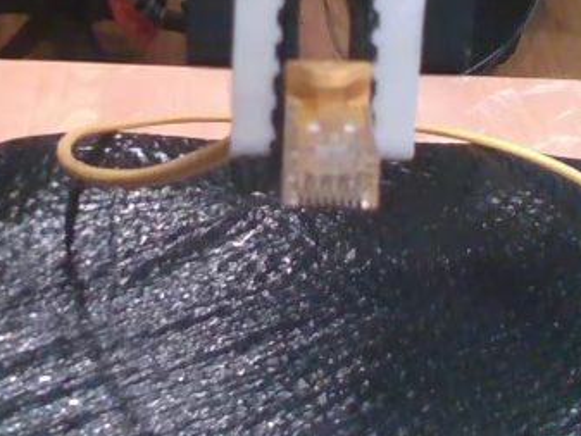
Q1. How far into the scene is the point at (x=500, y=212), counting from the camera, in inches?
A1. 20.9 in

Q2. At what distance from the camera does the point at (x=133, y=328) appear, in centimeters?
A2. 45.7 cm

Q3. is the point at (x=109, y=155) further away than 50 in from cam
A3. nope

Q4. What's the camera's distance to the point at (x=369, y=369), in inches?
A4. 17.9 in

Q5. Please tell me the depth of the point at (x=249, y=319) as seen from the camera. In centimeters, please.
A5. 46.6 cm

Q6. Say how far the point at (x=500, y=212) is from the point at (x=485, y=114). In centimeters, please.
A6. 17.2 cm

